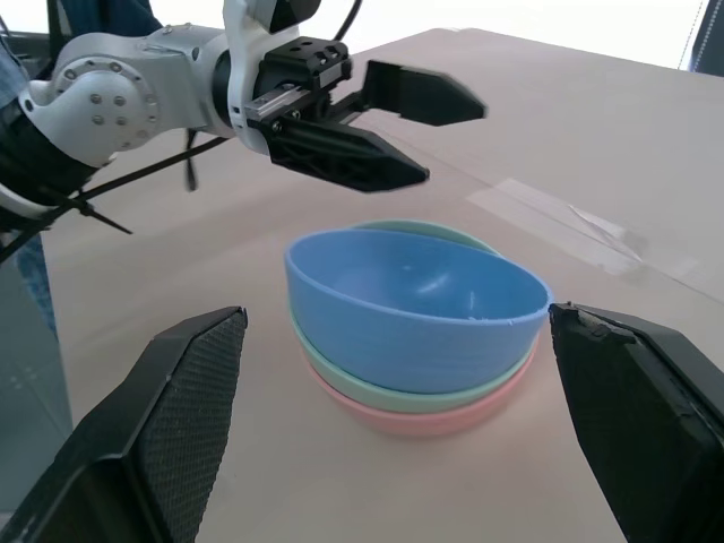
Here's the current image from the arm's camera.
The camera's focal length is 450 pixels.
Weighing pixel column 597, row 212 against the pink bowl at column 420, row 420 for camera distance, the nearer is the pink bowl at column 420, row 420.
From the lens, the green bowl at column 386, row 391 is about 8.3 inches away.
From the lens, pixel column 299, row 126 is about 8.4 inches away.
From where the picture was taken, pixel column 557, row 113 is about 21.7 inches away.
